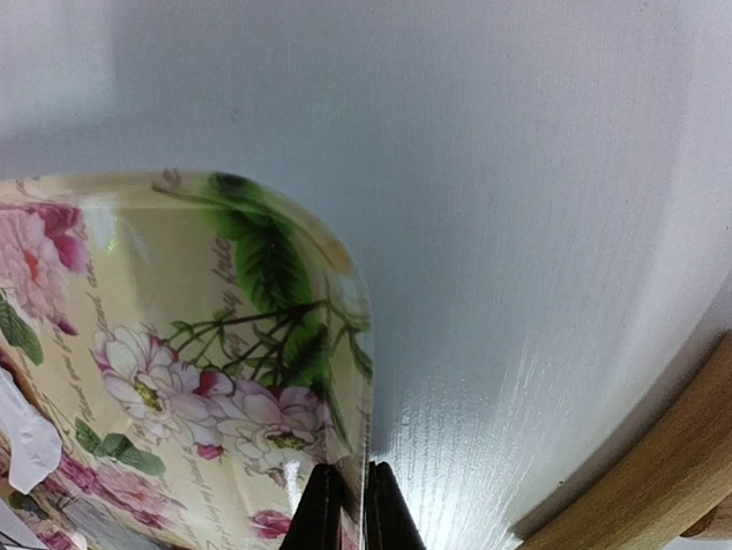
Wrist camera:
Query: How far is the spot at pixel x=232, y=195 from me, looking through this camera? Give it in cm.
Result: Close to 6.3 centimetres.
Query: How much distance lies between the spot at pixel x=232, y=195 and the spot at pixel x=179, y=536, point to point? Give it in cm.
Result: My estimate is 14.6 centimetres.
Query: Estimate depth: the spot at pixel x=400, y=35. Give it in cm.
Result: 5.4 centimetres, roughly.
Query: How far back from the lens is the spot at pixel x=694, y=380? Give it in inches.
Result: 2.9 inches, roughly.
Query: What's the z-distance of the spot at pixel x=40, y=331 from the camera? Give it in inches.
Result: 3.2 inches from the camera.
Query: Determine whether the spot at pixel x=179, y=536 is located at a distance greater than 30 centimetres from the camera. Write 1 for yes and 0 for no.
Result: 0
